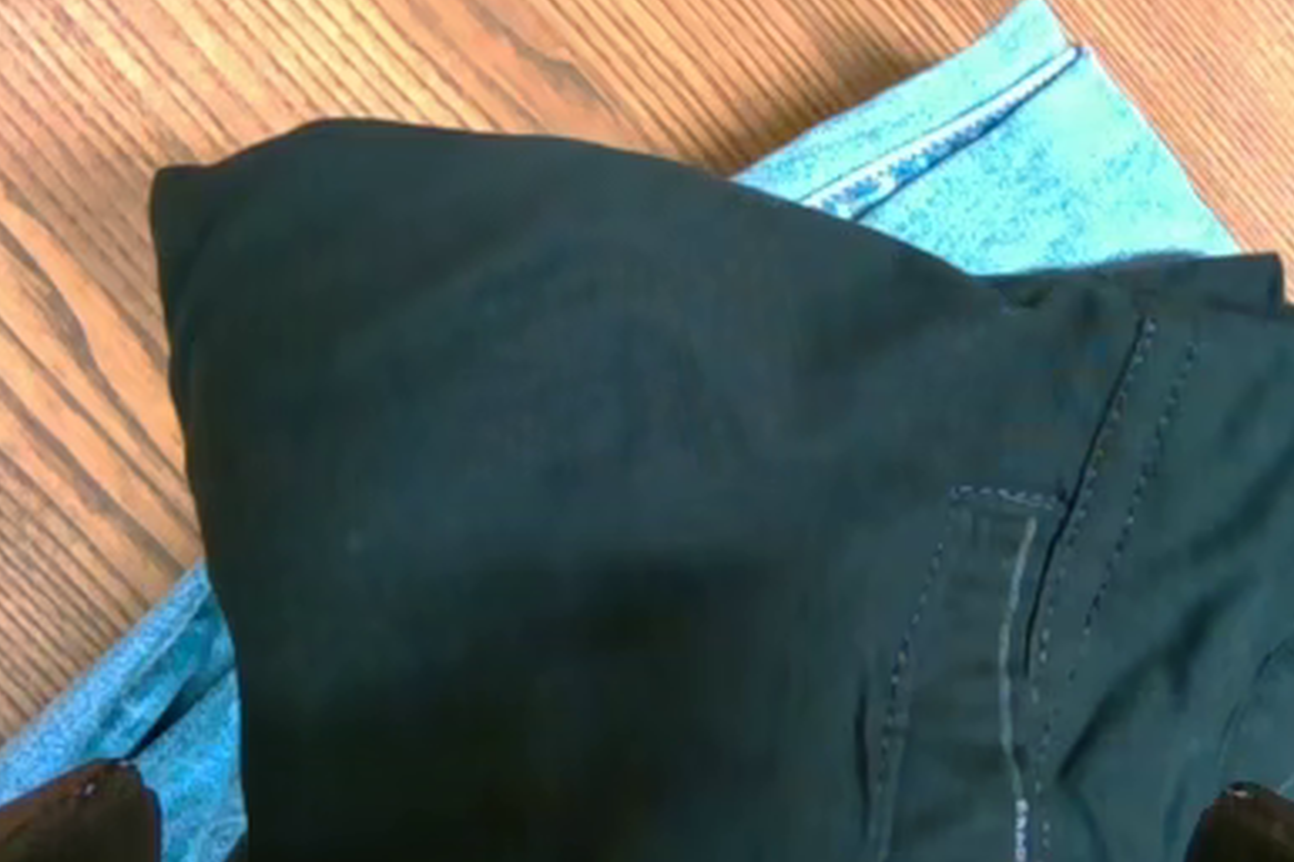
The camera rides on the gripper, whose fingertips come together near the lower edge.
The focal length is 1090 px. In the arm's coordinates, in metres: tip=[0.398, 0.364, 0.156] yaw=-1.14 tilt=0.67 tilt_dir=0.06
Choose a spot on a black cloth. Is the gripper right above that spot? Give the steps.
Black cloth: at (1037, 602)
Spot straight below the gripper: (481, 692)
Offset right in the image ≈ 0.079 m
Offset up in the image ≈ 0.021 m
Image right, in the arm's axes = (cos(yaw), sin(yaw)) = (cos(-1.14), sin(-1.14)) = (0.418, -0.909)
Image up, in the arm's axes = (-sin(yaw), cos(yaw)) = (0.909, 0.418)
Move = offset right · image right + offset up · image up = 0.079 · (0.418, -0.909) + 0.021 · (0.909, 0.418) = (0.052, -0.063) m
New position = tip + move = (0.398, 0.364) + (0.052, -0.063) = (0.450, 0.301) m
Length of the move = √(0.052² + (-0.063)²) = 0.082 m
Lined up (within 0.02 m)? 0.082 ≥ 0.02, so no
